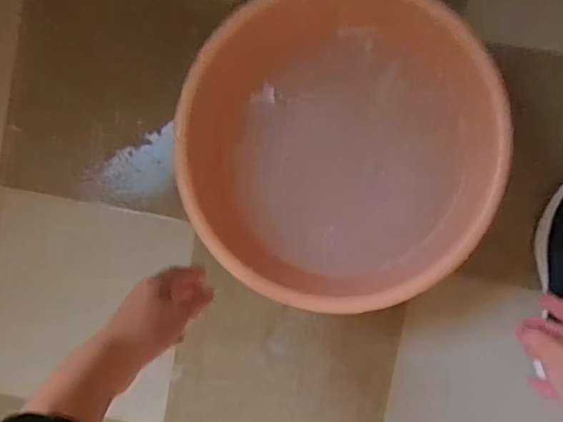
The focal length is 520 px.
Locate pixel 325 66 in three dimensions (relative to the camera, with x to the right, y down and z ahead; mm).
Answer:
(53, -170, 623)

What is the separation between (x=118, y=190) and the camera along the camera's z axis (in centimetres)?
74.5

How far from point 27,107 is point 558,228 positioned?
72.3cm

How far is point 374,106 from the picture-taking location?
62.7cm

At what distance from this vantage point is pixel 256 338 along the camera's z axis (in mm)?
712

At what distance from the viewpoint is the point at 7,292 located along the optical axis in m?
0.775

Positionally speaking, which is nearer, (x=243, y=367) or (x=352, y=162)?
(x=352, y=162)

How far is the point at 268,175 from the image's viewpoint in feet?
2.131

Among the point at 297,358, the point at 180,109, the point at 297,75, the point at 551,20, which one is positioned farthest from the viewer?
the point at 551,20

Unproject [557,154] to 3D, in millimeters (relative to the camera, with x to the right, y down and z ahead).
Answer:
(410, -84, 746)

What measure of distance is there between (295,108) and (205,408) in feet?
1.394

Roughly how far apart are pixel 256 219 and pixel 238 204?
0.029m

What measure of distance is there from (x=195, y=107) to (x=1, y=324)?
1.458ft

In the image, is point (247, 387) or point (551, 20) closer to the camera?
point (247, 387)

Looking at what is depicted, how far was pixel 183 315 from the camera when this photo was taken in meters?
0.404

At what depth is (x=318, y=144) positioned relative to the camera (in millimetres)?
643

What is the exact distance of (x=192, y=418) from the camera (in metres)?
0.717

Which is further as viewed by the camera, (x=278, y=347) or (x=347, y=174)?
(x=278, y=347)

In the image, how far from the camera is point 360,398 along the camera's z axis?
68.2 cm

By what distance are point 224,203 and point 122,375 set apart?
315 mm

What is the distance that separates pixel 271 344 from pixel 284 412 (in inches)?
3.76

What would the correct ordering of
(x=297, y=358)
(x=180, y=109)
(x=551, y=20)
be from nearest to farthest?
1. (x=180, y=109)
2. (x=297, y=358)
3. (x=551, y=20)

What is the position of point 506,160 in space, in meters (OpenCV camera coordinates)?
(0.226, -0.051, 0.509)
